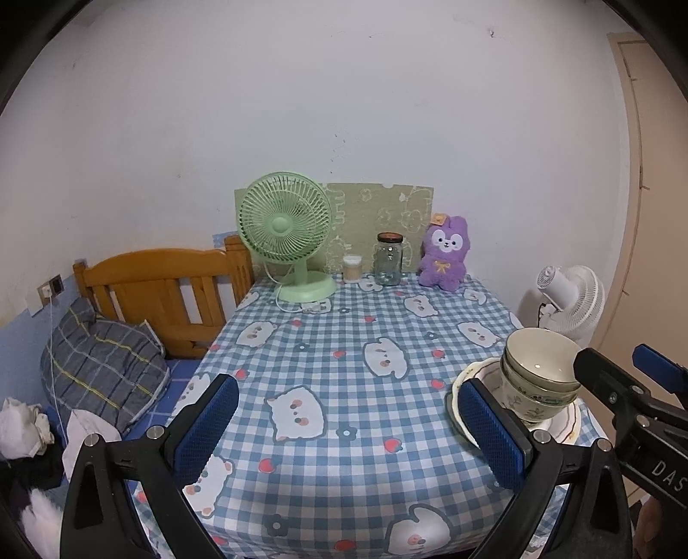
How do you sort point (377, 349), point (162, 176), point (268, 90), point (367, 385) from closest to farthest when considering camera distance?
point (367, 385), point (377, 349), point (268, 90), point (162, 176)

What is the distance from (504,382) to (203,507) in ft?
1.301

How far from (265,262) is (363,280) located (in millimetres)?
317

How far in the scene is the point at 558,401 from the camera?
213mm

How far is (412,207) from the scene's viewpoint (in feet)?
2.427

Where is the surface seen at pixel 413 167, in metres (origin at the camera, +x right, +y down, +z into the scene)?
(0.192, -0.389, 0.683)

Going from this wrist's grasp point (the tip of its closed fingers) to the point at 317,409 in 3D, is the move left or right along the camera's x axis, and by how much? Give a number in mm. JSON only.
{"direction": "left", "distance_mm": 43}

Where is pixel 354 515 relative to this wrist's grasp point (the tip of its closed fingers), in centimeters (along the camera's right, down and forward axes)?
(0.9, 20.2, 9.0)

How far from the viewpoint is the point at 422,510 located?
220 mm

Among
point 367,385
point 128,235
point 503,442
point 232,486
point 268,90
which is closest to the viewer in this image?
point 503,442

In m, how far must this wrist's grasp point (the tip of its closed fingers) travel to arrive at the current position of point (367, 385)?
0.300

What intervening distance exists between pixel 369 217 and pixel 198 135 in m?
0.607

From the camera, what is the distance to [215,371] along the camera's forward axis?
423 millimetres

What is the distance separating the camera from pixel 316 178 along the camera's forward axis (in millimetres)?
696

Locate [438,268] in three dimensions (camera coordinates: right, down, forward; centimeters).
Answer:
(25.6, -9.0, 70.6)

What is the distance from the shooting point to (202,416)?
0.077 metres

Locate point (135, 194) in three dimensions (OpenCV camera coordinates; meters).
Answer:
(-0.755, -0.378, 0.658)

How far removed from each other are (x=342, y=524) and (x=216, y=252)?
30.73 inches

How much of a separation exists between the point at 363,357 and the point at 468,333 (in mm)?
244

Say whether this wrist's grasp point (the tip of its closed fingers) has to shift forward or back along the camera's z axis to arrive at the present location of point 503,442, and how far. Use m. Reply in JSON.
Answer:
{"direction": "back", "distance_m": 0.063}

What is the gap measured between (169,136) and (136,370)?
791mm

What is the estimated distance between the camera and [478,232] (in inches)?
30.44

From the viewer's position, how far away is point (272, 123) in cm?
61.0

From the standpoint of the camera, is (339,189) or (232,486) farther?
(339,189)

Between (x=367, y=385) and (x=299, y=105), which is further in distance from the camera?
(x=299, y=105)

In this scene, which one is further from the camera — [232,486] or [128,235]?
[128,235]

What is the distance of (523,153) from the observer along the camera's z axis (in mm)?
638
